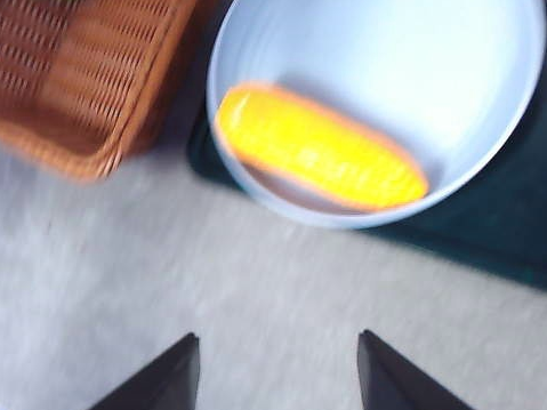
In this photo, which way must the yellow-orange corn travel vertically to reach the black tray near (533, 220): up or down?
down
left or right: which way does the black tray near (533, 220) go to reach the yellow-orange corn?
left
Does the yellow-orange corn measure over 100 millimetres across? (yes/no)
no
